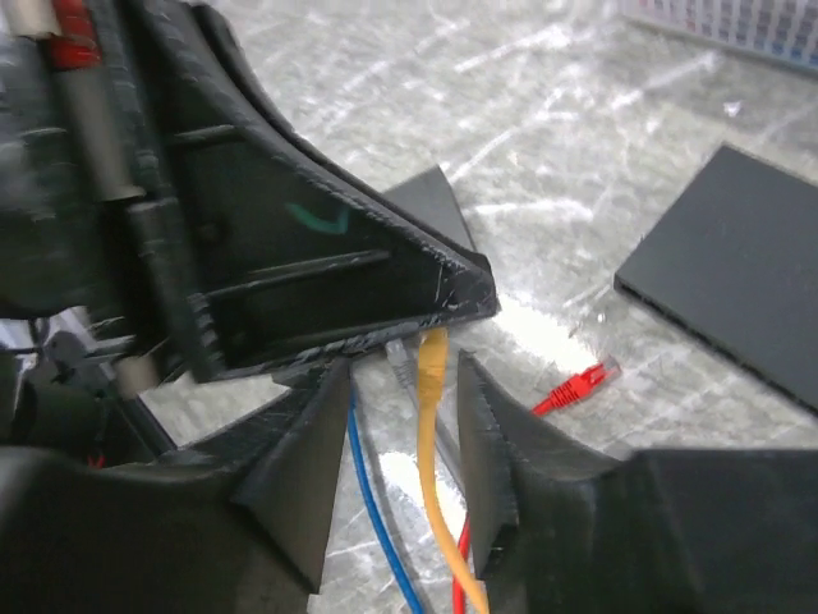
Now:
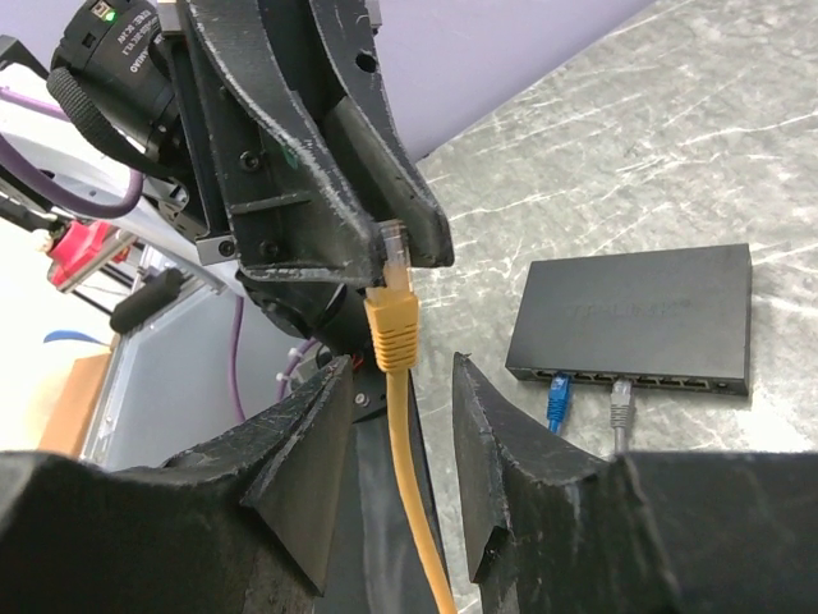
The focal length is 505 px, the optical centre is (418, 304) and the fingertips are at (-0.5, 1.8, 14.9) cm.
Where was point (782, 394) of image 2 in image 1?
[520, 287]
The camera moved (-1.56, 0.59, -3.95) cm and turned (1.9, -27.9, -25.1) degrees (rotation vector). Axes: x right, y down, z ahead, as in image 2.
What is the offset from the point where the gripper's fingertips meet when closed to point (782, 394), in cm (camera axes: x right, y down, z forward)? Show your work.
In image 1: (520, 287)
Lens distortion: small, but there's too little parallax to triangulate reliably
Estimated depth ≈ 29.7 cm
Right of the camera ≈ 21.7 cm
Down from the camera ≈ 5.4 cm
Offset = (right, down, depth) - fingertips = (21.7, 5.4, 29.7) - (-0.5, 1.8, 14.9) = (22.2, 3.6, 14.8) cm
Between the fingers? no
